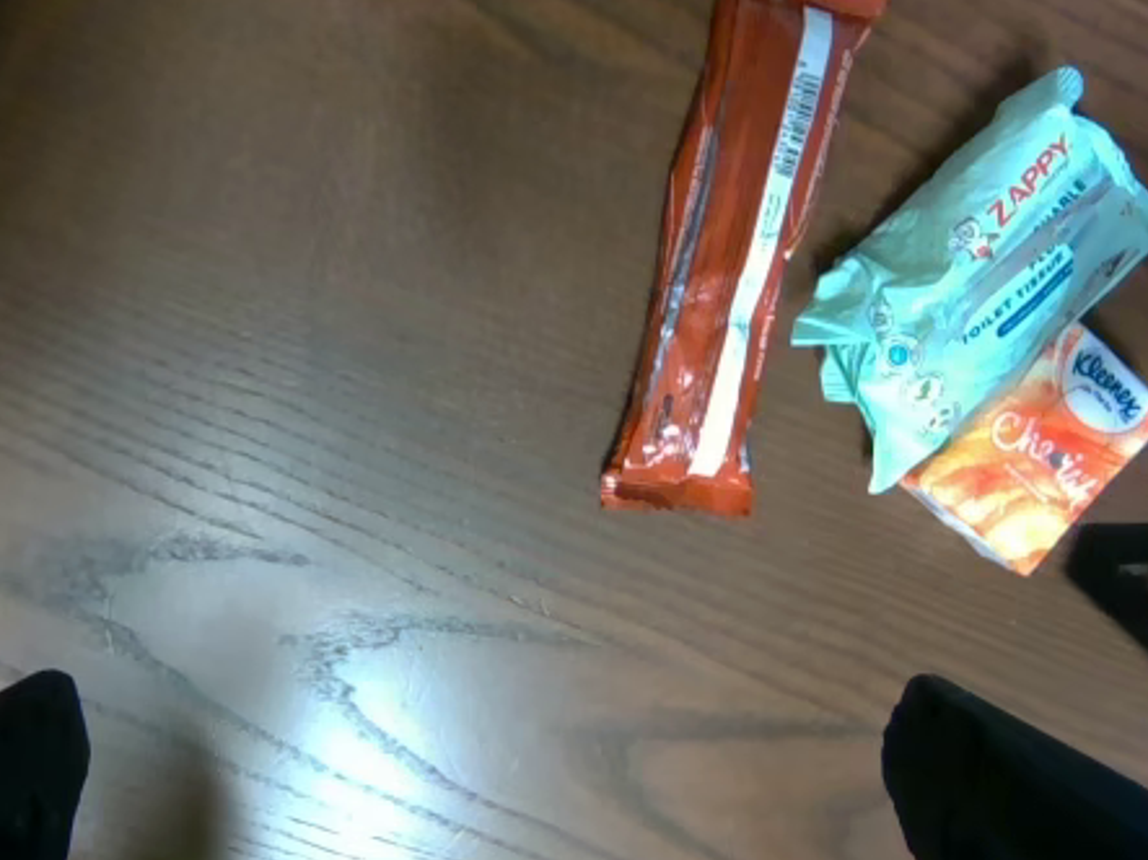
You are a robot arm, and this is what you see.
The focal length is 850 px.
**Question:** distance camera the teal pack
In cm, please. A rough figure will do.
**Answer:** around 25 cm

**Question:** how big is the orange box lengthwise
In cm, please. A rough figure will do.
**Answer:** around 7 cm

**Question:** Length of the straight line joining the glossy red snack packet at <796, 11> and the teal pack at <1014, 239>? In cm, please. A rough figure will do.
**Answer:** around 10 cm

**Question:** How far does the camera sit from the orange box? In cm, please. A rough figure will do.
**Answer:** around 27 cm

